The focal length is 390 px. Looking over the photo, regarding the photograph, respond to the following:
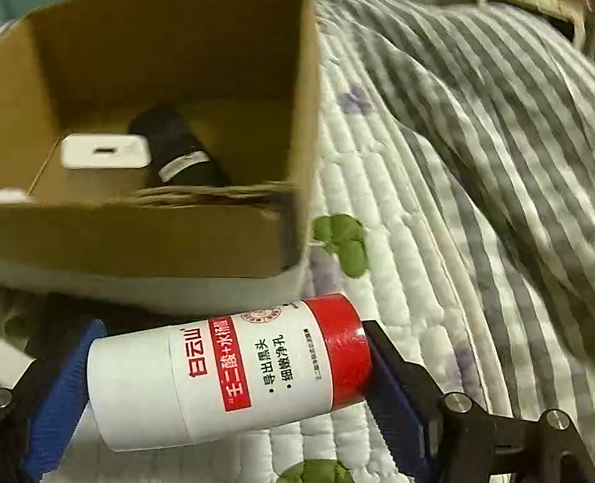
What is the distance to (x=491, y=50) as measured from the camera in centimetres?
24.8

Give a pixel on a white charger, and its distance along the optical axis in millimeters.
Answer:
(104, 151), 189 millimeters

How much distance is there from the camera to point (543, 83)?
0.211m

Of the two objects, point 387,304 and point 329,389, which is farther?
point 387,304

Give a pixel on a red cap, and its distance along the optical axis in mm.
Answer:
[340,350], 96 mm

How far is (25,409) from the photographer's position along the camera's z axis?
60mm

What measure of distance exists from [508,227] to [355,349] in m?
0.141

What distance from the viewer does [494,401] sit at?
0.139 meters

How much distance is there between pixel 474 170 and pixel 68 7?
0.297 metres

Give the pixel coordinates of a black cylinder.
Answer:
(180,155)

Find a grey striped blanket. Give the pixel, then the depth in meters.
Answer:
(510, 148), 0.213 meters

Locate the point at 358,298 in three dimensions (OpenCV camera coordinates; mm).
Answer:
(31, 29, 191)

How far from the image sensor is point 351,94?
0.954ft

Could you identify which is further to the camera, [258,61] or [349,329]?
[258,61]

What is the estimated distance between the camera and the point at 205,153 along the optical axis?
0.222m

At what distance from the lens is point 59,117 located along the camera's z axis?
269mm

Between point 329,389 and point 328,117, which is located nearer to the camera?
point 329,389

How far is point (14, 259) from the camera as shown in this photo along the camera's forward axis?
0.138 meters

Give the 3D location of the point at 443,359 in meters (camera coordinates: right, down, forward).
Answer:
(0.066, 0.052, 0.157)

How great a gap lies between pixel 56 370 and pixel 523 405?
0.173m

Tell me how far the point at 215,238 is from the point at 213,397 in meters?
0.052
